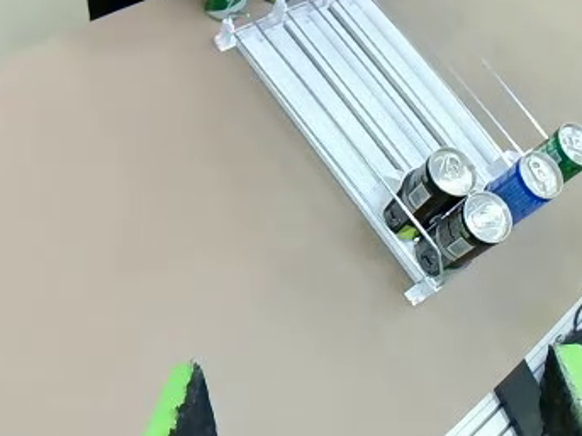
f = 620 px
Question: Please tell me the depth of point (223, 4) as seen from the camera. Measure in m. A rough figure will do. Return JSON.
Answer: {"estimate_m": 0.68}

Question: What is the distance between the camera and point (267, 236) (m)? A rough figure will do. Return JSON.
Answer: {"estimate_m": 0.62}

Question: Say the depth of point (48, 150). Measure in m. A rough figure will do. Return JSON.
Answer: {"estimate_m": 0.60}

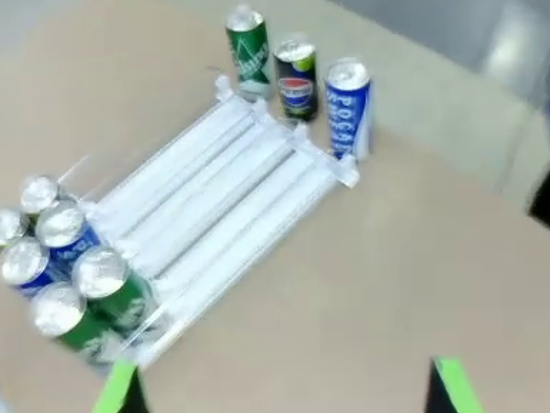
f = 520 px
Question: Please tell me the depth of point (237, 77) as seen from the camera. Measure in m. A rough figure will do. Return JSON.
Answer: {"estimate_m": 0.75}

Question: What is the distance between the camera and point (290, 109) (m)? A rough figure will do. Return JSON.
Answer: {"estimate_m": 0.67}

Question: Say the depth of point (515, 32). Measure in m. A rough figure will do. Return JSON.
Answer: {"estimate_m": 1.99}

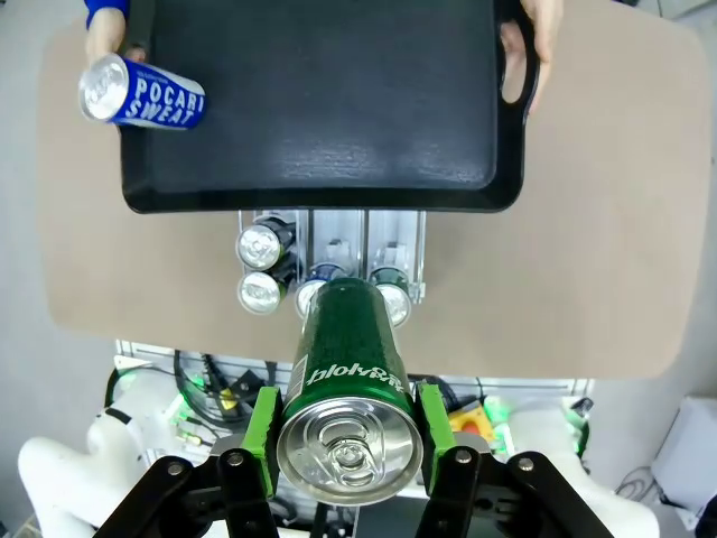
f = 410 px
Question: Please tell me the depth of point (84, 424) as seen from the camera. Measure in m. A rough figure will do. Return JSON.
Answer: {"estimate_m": 1.90}

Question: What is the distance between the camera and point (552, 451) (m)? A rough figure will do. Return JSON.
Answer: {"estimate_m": 0.61}

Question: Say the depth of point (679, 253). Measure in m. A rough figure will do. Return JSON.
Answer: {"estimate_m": 0.51}

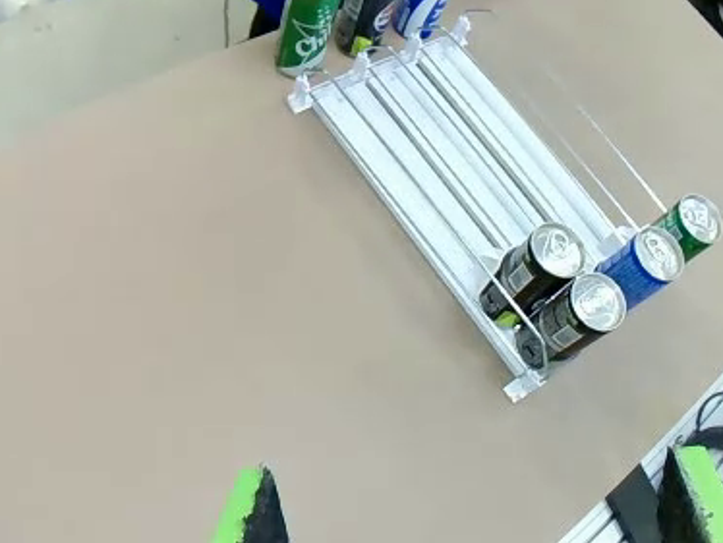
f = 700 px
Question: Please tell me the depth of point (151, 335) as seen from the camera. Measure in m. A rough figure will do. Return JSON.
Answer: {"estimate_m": 0.58}

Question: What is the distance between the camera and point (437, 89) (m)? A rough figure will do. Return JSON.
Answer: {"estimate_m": 0.76}

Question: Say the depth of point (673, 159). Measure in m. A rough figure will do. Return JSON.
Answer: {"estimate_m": 0.82}

